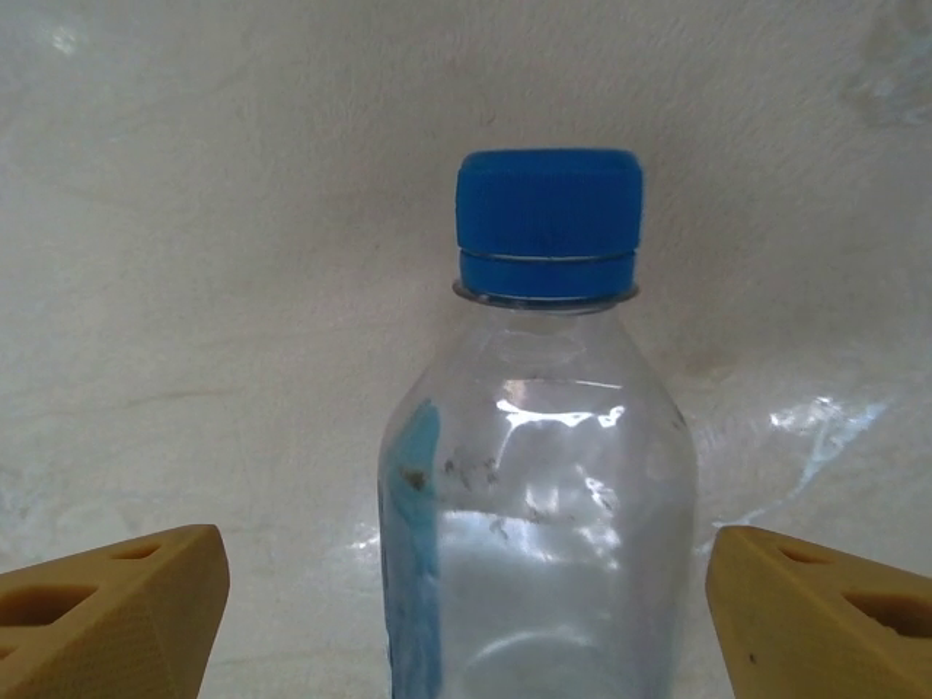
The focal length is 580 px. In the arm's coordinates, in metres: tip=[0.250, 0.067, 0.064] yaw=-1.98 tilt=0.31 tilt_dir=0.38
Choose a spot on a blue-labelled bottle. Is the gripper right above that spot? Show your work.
Blue-labelled bottle: pixel (539, 457)
Spot straight below the gripper: (503, 458)
Offset right in the picture ≈ 0.008 m
Offset up in the picture ≈ -0.001 m
Picture right, in the arm's axes = (cos(yaw), sin(yaw)) = (cos(-1.98), sin(-1.98)) = (-0.398, -0.917)
Picture up, in the arm's axes = (-sin(yaw), cos(yaw)) = (0.917, -0.398)
Move = offset right × picture right + offset up × picture up = 0.008 × (-0.398, -0.917) + (-0.001) × (0.917, -0.398) = (-0.004, -0.007) m
Target = tip + move = (0.250, 0.067) + (-0.004, -0.007) = (0.246, 0.060) m
Distance to move = √((-0.004)² + (-0.007)²) = 0.008 m
Lined up (within 0.02 m)? 0.008 < 0.02, so yes
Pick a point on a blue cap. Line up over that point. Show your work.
Blue cap: pixel (548, 219)
Spot straight below the gripper: (503, 458)
Offset right in the picture ≈ 0.011 m
Offset up in the picture ≈ 0.053 m
Picture right, in the arm's axes = (cos(yaw), sin(yaw)) = (cos(-1.98), sin(-1.98)) = (-0.398, -0.917)
Picture up, in the arm's axes = (-sin(yaw), cos(yaw)) = (0.917, -0.398)
Move = offset right × picture right + offset up × picture up = 0.011 × (-0.398, -0.917) + 0.053 × (0.917, -0.398) = (0.044, -0.031) m
Target = tip + move = (0.250, 0.067) + (0.044, -0.031) = (0.294, 0.036) m
Distance to move = √(0.044² + (-0.031)²) = 0.054 m
Lined up before the move (within 0.02 m)? 0.054 ≥ 0.02, so no
